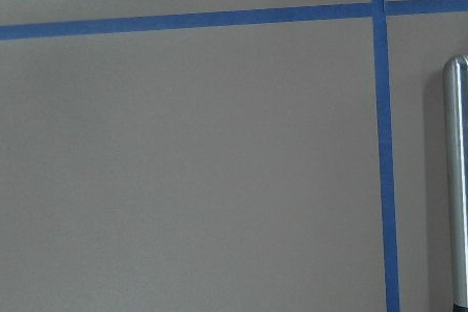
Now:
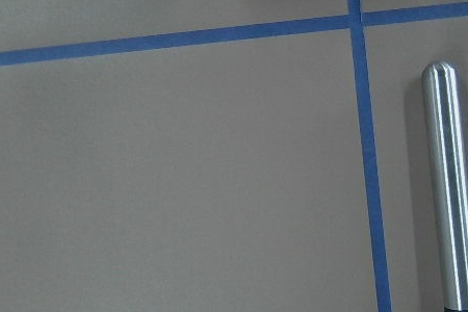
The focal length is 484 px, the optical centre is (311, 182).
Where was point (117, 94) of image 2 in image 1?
[131, 73]
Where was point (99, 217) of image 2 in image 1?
[109, 198]
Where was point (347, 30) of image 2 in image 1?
[369, 19]
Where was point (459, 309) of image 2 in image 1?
out of view
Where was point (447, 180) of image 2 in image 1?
[464, 176]
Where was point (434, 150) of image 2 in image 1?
[451, 145]
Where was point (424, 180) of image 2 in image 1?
[440, 175]
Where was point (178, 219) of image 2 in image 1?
[189, 204]
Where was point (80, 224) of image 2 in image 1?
[90, 203]
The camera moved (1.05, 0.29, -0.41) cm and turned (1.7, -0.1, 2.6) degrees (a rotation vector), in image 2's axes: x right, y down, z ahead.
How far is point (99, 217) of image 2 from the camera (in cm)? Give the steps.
Match in image 1: (109, 198)
Lens distortion: small
With the camera's turn undone = (109, 198) rotated by (-1.7, 0.1, -2.6) degrees = (111, 222)
Disparity in x = 111 - 99 = 12 px
Pixels from centre = 111 - 311 = -200 px
Depth = (focal length × move right - pixels from centre × move ahead) / disparity = (484 × 1.05 - (-200) × (-0.41)) / 12 = (508.2 - 82) / 12 = 426.2 / 12 = 35.5 cm
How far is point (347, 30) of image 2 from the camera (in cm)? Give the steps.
Match in image 1: (369, 19)
Lens distortion: small
With the camera's turn undone = (369, 19) rotated by (-1.7, 0.1, -2.6) degrees = (362, 32)
Disparity in x = 362 - 347 = 15 px
Pixels from centre = 362 - 311 = 51 px
Depth = (focal length × move right - pixels from centre × move ahead) / disparity = (484 × 1.05 - 51 × (-0.41)) / 15 = (508.2 - (-20.91)) / 15 = 529.11 / 15 = 35.3 cm
